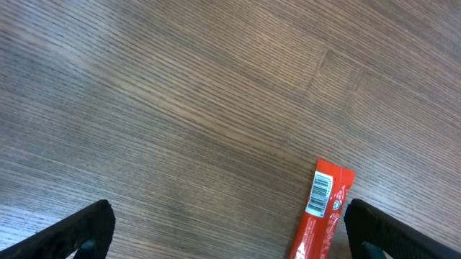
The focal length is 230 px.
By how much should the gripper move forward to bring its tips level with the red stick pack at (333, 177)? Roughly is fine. Approximately 8 cm.
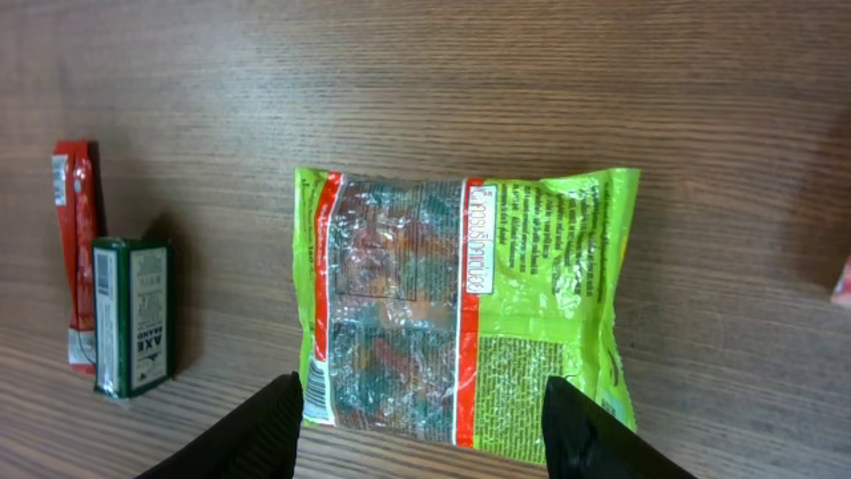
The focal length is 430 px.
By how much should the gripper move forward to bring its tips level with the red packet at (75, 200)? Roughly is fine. Approximately 19 cm.
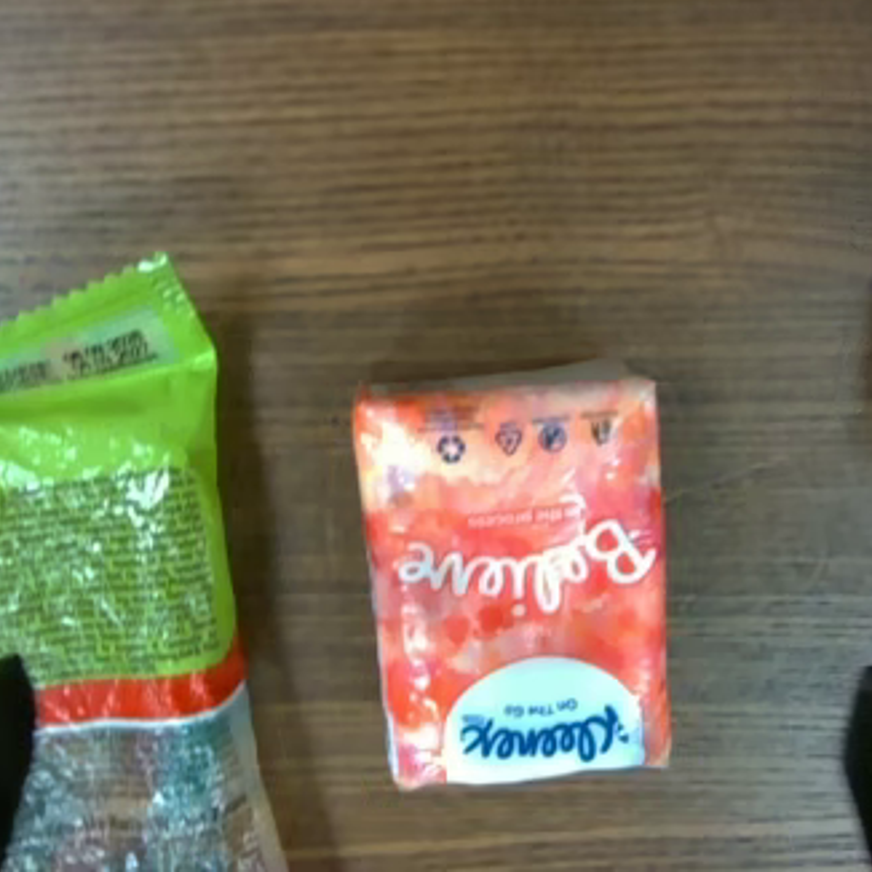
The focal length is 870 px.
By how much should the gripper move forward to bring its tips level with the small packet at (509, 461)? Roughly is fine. Approximately 6 cm.
